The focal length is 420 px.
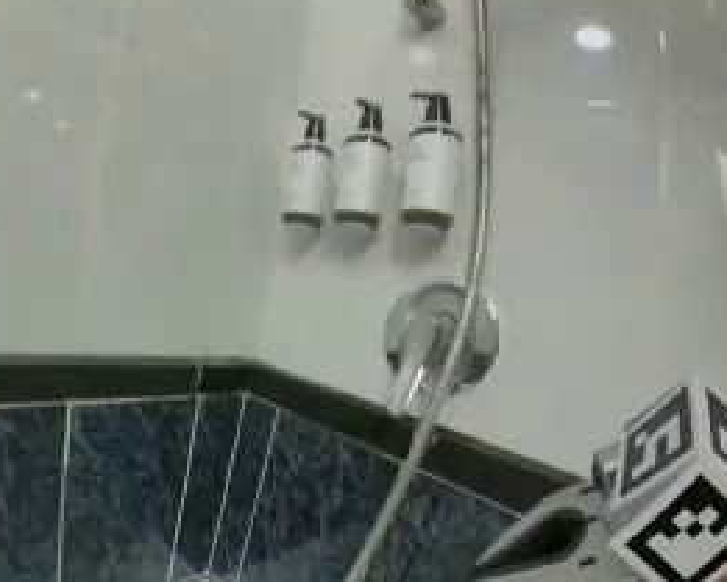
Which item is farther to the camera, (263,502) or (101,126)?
(263,502)

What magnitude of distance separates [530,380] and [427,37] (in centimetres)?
47.7

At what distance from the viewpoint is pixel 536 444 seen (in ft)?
1.611

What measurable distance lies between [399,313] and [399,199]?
15.6 cm

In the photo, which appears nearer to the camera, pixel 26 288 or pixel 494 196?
pixel 26 288

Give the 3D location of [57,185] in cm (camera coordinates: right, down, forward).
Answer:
(-33.4, -14.1, 40.2)

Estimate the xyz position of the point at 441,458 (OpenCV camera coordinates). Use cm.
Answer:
(10.8, 20.4, 53.7)

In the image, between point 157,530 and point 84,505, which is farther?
point 157,530

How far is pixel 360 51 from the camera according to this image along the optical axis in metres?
0.682

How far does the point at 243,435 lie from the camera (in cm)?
71.6

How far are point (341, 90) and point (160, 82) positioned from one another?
0.955 ft

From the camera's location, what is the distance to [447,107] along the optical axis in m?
0.552

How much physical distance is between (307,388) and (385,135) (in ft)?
1.286

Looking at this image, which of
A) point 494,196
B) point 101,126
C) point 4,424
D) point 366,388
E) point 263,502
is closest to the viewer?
point 4,424

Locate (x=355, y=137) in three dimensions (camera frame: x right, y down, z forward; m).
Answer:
(-0.003, -0.202, 0.584)

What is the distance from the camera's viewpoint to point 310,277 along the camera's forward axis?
2.248ft

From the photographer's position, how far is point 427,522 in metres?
0.530

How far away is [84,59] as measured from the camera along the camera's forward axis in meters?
0.417

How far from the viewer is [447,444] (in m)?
0.537

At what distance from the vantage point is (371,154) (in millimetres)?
576

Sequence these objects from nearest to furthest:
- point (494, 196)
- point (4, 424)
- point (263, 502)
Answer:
point (4, 424)
point (494, 196)
point (263, 502)

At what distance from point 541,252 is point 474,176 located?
0.124 metres

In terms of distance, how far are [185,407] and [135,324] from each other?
0.573ft
